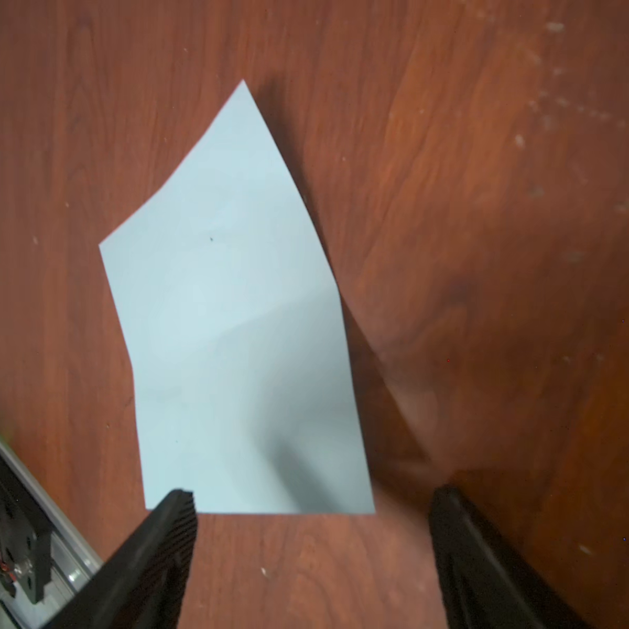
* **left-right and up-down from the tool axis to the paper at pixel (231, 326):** Left: 32 mm / up: 26 mm.
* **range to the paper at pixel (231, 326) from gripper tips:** 64 mm.
